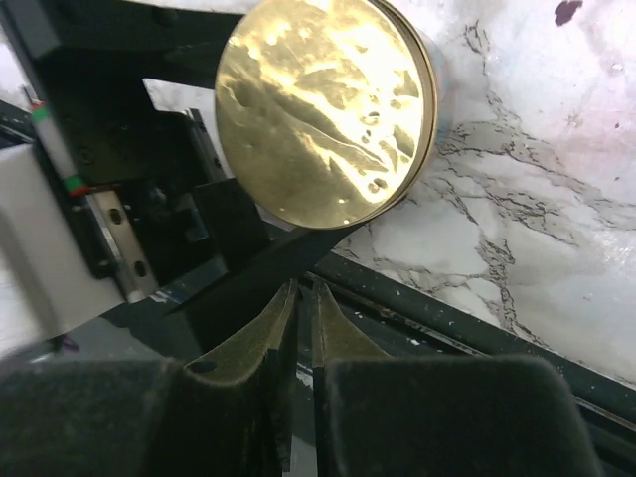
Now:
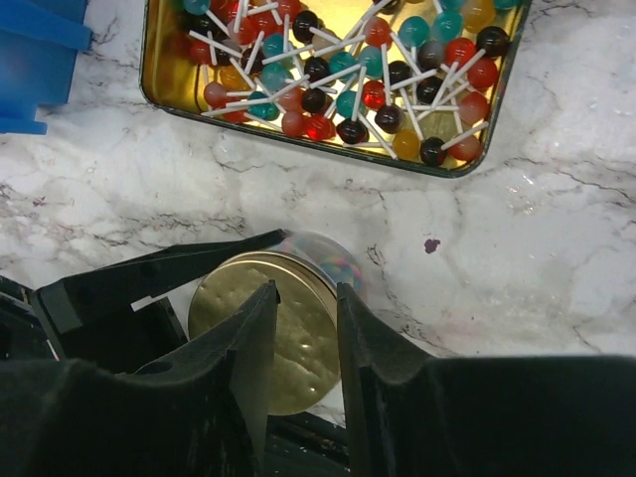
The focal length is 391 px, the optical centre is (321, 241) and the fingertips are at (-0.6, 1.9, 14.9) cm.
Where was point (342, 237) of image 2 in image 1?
[428, 14]
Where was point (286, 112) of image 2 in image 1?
out of view
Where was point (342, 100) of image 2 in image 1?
out of view
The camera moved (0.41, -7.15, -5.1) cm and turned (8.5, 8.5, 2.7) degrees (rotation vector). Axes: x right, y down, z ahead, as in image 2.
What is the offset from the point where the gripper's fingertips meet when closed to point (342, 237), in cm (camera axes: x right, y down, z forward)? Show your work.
In image 1: (428, 14)
Lens distortion: small
Without the rotation = (428, 14) rotated by (-8.5, -8.5, -2.7) degrees = (354, 88)
Disparity in y = 88 - 237 = -149 px
Pixels from centre = 88 - 241 = -153 px
Depth = (focal length · move down - pixels from centre · move ahead) / disparity = (391 · (-7.15) - (-153) · (-5.1)) / (-149) = (-2795.65 - 780.3) / (-149) = -3575.95 / (-149) = 24.0 cm
Right of the camera = (x - centre x) · depth / focal length = (342 - 321) · 24.0 / 391 = 1.3 cm
Down from the camera = (y - centre y) · depth / focal length = (237 - 241) · 24.0 / 391 = -0.2 cm
From the fingertips = (right, down, depth) - fingertips = (1.3, -0.2, 24.0) - (-0.6, 1.9, 14.9) = (1.9, -2.1, 9.1) cm
Between the fingers? no
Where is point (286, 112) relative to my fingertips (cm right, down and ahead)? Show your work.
In image 1: out of view, so can't triangulate
Depth by eye ≈ 21.4 cm
Right of the camera = (x - centre x) · depth / focal length = (286 - 321) · 21.4 / 391 = -1.9 cm
Down from the camera = (y - centre y) · depth / focal length = (112 - 241) · 21.4 / 391 = -7.1 cm
From the fingertips = (right, down, depth) - fingertips = (-1.9, -7.1, 21.4) - (-0.6, 1.9, 14.9) = (-1.3, -9.0, 6.5) cm
Between the fingers? no
